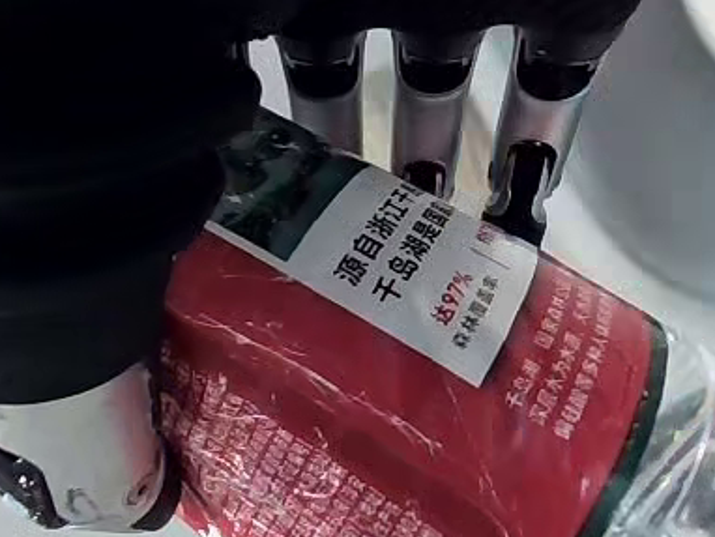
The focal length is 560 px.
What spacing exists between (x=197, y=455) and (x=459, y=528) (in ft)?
0.13

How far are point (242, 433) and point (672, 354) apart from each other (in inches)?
2.71

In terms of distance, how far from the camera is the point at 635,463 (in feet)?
0.26

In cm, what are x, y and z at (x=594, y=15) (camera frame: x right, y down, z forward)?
(3.3, -3.5, 8.1)

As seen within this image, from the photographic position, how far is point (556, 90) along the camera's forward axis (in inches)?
4.86

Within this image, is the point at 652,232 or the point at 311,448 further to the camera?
the point at 652,232

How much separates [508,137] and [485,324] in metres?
0.07

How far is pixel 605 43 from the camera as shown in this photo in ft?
0.32

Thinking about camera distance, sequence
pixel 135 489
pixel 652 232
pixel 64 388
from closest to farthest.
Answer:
pixel 64 388, pixel 135 489, pixel 652 232

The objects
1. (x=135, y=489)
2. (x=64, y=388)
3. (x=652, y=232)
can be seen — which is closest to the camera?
(x=64, y=388)

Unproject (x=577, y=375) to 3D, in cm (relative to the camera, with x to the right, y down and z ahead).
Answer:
(3.3, 1.6, 8.5)

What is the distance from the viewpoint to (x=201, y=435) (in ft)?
0.28

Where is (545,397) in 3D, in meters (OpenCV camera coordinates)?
(0.028, 0.019, 0.082)

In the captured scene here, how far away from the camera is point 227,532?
87 mm

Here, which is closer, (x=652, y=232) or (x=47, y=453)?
(x=47, y=453)

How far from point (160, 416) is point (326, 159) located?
5.0cm

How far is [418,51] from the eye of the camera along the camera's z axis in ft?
0.38

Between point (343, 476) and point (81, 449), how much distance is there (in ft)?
0.12

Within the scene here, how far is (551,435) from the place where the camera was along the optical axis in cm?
7.9

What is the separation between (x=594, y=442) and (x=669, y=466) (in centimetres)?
1.1

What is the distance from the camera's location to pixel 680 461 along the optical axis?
7.9 cm

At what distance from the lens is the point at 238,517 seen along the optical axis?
84 mm

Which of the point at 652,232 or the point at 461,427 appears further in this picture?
the point at 652,232
